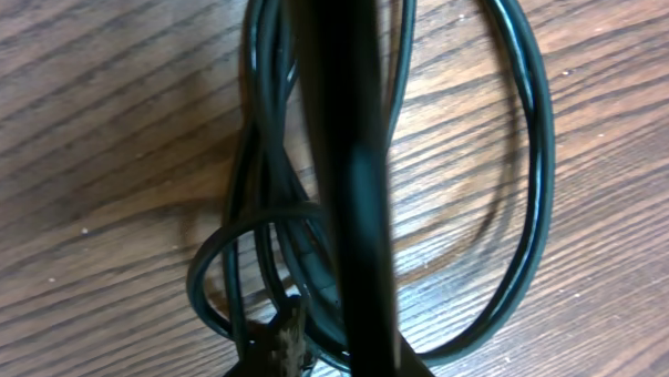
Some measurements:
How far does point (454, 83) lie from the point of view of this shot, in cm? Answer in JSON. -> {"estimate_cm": 12.0}
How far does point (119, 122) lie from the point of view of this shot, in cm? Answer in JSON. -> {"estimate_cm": 10.2}
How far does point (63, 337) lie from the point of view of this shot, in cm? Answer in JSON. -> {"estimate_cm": 11.6}
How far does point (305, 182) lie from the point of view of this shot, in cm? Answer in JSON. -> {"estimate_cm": 11.9}
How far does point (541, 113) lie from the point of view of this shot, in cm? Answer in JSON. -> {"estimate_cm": 12.6}
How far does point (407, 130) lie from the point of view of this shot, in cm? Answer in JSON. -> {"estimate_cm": 12.1}
